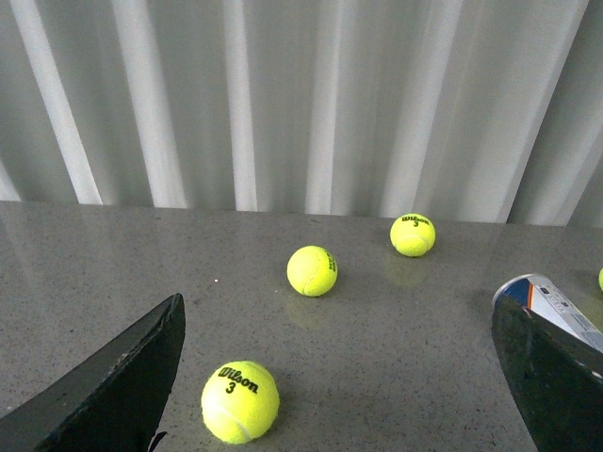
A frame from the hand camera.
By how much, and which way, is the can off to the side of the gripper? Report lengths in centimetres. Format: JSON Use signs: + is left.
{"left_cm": -23.7}

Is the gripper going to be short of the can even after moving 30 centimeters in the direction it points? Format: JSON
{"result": false}

